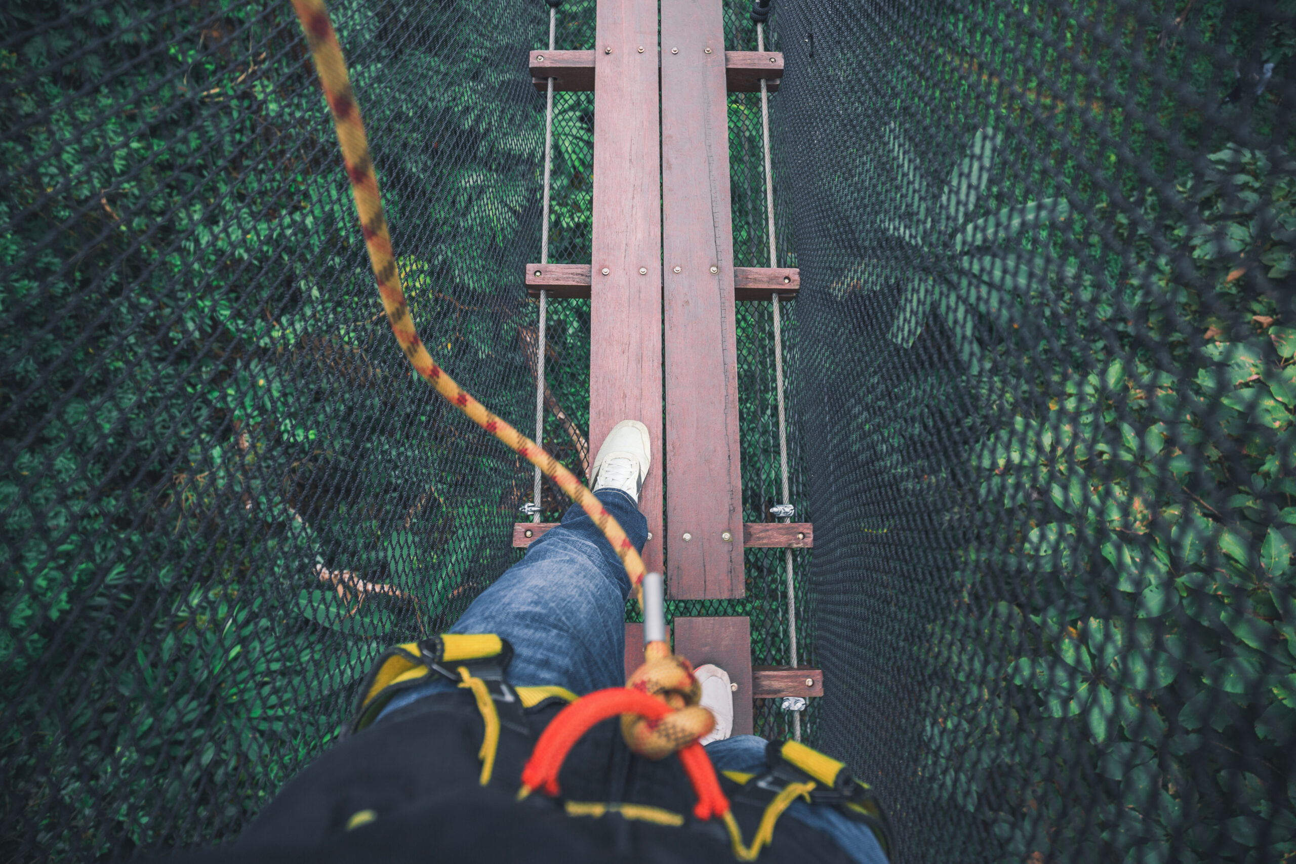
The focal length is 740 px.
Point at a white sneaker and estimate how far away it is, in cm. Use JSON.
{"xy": [622, 459], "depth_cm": 135.5}
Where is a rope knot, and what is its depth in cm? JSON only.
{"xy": [676, 696], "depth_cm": 68.0}
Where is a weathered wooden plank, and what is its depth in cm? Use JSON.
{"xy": [749, 535], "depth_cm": 145.0}
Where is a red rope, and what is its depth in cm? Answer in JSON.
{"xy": [607, 710], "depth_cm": 62.2}
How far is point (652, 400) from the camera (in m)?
1.476
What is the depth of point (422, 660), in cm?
69.4
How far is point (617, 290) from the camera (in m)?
1.509
